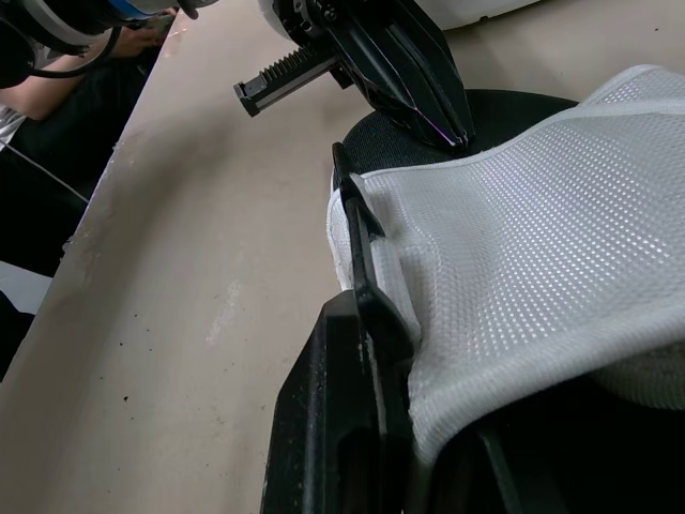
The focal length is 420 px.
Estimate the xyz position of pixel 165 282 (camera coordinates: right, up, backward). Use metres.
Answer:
(-0.076, -0.010, -0.177)

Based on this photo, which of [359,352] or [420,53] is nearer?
[359,352]

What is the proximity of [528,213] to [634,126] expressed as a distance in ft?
0.11

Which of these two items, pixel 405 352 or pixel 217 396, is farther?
pixel 217 396

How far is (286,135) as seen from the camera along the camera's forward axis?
227 millimetres

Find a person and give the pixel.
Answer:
(37,102)

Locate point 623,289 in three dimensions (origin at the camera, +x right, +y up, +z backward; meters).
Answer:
(0.044, -0.005, -0.065)

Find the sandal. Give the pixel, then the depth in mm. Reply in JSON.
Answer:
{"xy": [557, 214], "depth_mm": 89}

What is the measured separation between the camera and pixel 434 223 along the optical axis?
0.320ft

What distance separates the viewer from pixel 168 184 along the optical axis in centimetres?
23.4

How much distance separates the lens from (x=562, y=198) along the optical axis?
9.2 cm

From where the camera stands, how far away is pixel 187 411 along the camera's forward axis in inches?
5.16

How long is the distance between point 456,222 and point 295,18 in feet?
0.37

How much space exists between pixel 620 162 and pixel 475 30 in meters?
0.18

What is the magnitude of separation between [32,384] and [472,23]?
27.1cm

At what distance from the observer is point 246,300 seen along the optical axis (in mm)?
155

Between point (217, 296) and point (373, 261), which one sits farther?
point (217, 296)

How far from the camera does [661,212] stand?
72 mm

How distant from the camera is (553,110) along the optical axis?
0.414 ft
